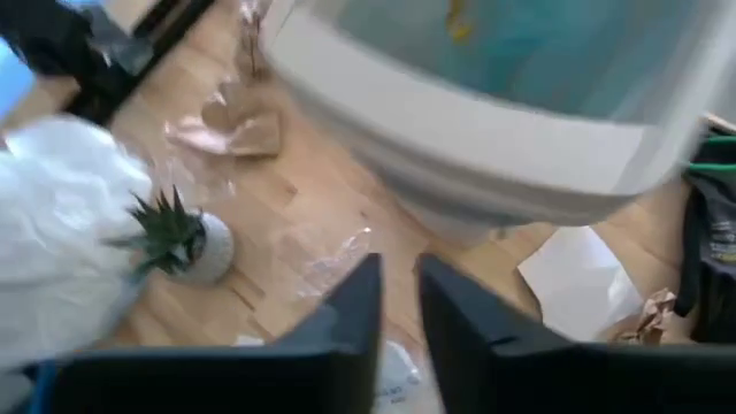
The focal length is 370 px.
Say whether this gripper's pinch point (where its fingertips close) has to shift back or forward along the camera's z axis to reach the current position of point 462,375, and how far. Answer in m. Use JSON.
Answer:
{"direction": "back", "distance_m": 0.039}

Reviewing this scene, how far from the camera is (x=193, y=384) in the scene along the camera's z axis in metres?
0.034

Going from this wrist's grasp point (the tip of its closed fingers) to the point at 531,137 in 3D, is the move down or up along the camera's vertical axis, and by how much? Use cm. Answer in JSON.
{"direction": "up", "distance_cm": 4.4}

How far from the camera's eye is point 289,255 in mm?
480

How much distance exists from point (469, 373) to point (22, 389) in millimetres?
623

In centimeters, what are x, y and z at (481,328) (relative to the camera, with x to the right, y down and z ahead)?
(2.0, 2.1, 6.4)

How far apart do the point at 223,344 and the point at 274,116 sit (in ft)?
1.005

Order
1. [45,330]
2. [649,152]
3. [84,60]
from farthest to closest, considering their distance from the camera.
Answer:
1. [84,60]
2. [45,330]
3. [649,152]

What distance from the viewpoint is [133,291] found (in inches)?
19.01

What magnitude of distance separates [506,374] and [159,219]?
43.9 centimetres

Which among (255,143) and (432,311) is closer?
(432,311)

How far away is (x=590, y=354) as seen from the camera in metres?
0.037

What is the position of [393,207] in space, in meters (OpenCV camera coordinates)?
(0.033, -0.002, 0.472)

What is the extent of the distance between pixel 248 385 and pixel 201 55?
65.8 cm

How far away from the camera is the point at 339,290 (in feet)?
0.260

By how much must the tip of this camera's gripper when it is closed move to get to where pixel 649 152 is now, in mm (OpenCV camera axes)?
(87, -38, 19)

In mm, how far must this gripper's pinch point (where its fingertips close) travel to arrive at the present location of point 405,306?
346

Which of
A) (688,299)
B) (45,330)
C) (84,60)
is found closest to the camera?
(688,299)

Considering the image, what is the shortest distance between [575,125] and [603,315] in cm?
34.6

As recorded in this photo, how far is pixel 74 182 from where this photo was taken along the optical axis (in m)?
0.447

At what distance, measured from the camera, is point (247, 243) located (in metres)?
0.494

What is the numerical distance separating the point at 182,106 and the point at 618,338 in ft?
2.118

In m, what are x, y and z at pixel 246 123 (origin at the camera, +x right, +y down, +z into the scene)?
(-0.166, -0.117, 0.511)

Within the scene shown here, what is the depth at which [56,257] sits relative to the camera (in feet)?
1.415

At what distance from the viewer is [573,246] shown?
41.6cm

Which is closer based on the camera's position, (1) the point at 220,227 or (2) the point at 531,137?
(2) the point at 531,137
